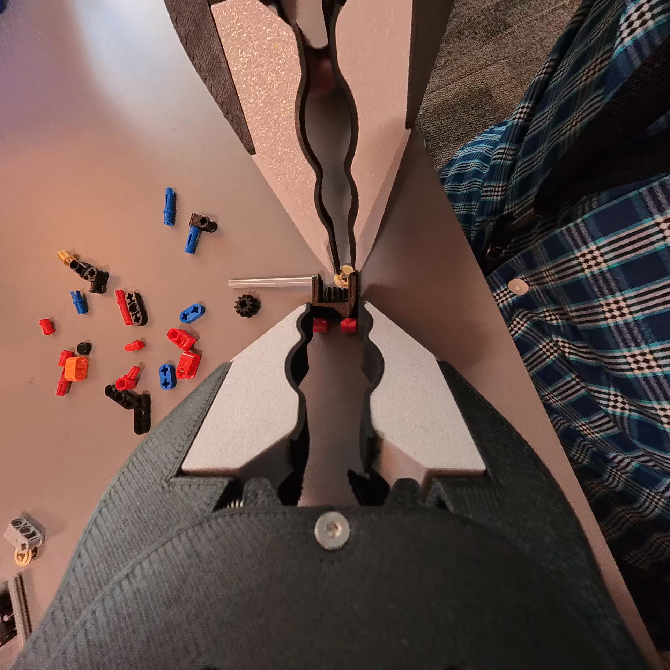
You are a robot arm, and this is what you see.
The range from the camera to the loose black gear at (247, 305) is 16cm.
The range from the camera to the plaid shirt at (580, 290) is 11cm.
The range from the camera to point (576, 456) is 19cm.
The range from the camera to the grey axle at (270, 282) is 16cm.
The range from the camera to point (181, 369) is 16cm.
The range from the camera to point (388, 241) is 16cm.
